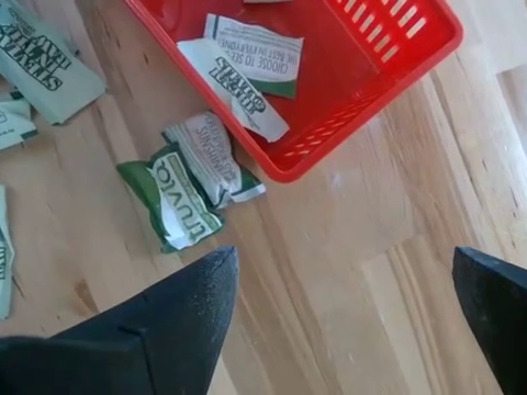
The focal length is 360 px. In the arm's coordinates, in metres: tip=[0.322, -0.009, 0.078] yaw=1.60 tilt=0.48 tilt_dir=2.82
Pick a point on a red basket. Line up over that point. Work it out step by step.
Red basket: pixel (378, 43)
Going straight down, the gripper lands at: (307, 246)
Error right in the image ≈ 0.038 m
Error up in the image ≈ 0.114 m
Image right, in the arm's axes = (cos(yaw), sin(yaw)) = (cos(1.60), sin(1.60)) = (-0.029, 1.000)
Image up, in the arm's axes = (-sin(yaw), cos(yaw)) = (-1.000, -0.029)
Move = error right × image right + error up × image up = 0.038 × (-0.029, 1.000) + 0.114 × (-1.000, -0.029) = (-0.115, 0.035) m
New position = tip + move = (0.322, -0.009) + (-0.115, 0.035) = (0.207, 0.026) m
Distance to move = √((-0.115)² + 0.035²) = 0.120 m
Lined up before the move (within 0.02 m)? 0.120 ≥ 0.02, so no
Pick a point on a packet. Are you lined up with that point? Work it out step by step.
Packet: pixel (256, 113)
Going straight down, the gripper lands at: (307, 246)
Error right in the image ≈ -0.029 m
Error up in the image ≈ 0.068 m
Image right, in the arm's axes = (cos(yaw), sin(yaw)) = (cos(1.60), sin(1.60)) = (-0.029, 1.000)
Image up, in the arm's axes = (-sin(yaw), cos(yaw)) = (-1.000, -0.029)
Move = error right × image right + error up × image up = -0.029 × (-0.029, 1.000) + 0.068 × (-1.000, -0.029) = (-0.067, -0.031) m
New position = tip + move = (0.322, -0.009) + (-0.067, -0.031) = (0.255, -0.040) m
Distance to move = √((-0.067)² + (-0.031)²) = 0.074 m
Lined up (within 0.02 m)? 0.074 ≥ 0.02, so no
